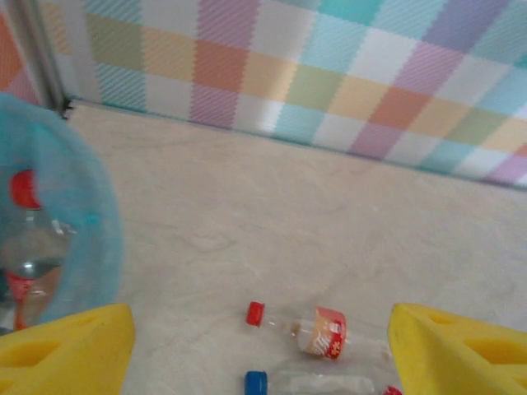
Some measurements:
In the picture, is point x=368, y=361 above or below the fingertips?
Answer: below
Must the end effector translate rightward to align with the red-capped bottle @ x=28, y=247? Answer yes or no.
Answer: no
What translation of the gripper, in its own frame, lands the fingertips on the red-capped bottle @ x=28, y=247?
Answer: left by 19.5 centimetres / down by 8.4 centimetres / forward by 15.8 centimetres
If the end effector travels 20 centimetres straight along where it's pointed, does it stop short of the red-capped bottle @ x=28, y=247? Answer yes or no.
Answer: no
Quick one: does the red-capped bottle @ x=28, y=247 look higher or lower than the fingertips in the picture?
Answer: higher
